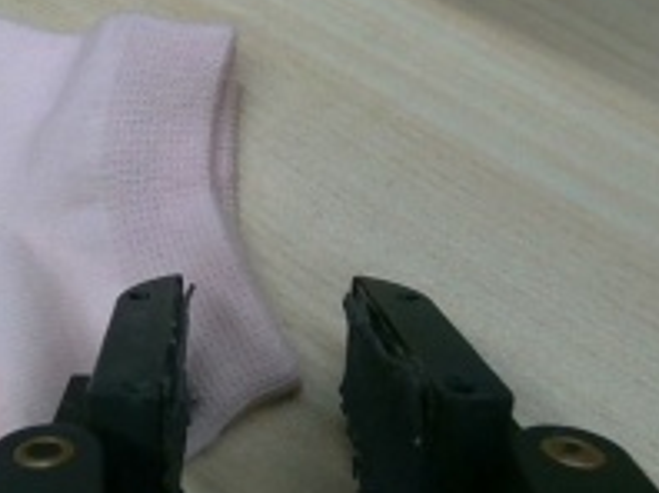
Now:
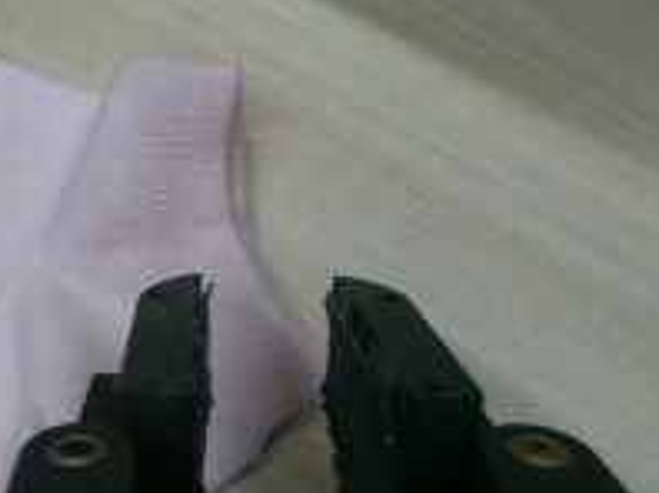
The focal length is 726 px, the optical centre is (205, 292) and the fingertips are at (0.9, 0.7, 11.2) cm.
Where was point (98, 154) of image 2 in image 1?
[69, 108]
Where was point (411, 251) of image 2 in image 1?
[398, 194]
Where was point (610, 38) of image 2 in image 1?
out of view
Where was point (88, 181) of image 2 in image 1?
[58, 134]
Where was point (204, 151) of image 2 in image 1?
[189, 112]
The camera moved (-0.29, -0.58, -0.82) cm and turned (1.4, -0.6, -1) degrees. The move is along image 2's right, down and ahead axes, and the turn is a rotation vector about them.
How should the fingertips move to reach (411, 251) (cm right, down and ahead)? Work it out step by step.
In image 1: (398, 194)
Lens distortion: small
With the camera's turn undone = (398, 194) rotated by (-1.4, 0.6, 1) degrees = (407, 215)
Disparity in y = 215 − 251 = -36 px
Pixels from centre = 215 − 292 = -77 px
Depth = (focal length × move down − pixels from centre × move ahead) / disparity = (726 × (-0.58) − (-77) × (-0.82)) / (-36) = (-421.08 − 63.14) / (-36) = -484.22 / (-36) = 13.5 cm
Right of the camera = (x − centre x) × depth / focal length = (411 − 205) × 13.5 / 726 = 3.8 cm
Down from the camera = (y − centre y) × depth / focal length = (251 − 292) × 13.5 / 726 = -0.8 cm
Offset = (right, down, depth) − fingertips = (3.8, -0.8, 13.5) − (0.9, 0.7, 11.2) = (2.9, -1.5, 2.3) cm
Between the fingers? no
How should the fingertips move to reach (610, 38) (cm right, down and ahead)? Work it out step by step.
In image 1: out of view, so can't triangulate
Depth ≈ 14.4 cm
Right of the camera = (x − centre x) × depth / focal length = (610 − 205) × 14.4 / 726 = 8.0 cm
Down from the camera = (y − centre y) × depth / focal length = (38 − 292) × 14.4 / 726 = -5.0 cm
Offset = (right, down, depth) − fingertips = (8.0, -5.0, 14.4) − (0.9, 0.7, 11.2) = (7.1, -5.7, 3.2) cm
Between the fingers? no
